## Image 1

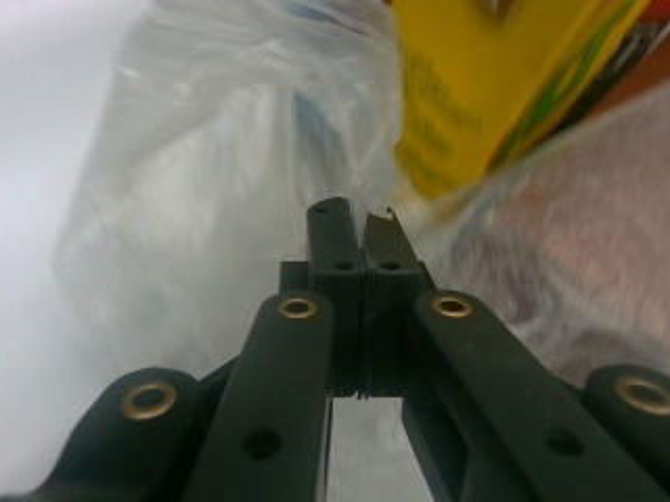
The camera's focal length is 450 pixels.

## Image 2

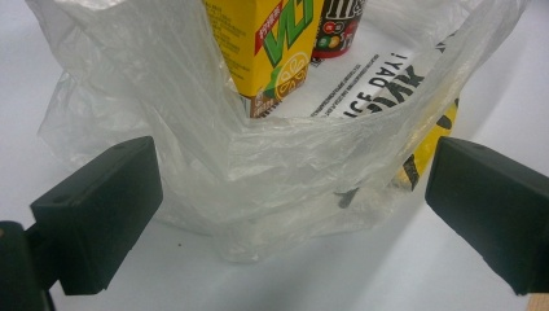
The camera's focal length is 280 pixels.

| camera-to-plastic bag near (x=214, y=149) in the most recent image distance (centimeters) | 16 |
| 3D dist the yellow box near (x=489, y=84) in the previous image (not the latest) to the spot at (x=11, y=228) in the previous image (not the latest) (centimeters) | 15 |
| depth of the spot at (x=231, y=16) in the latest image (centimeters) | 14 |
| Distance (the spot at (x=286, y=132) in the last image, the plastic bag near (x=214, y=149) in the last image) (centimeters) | 5 |
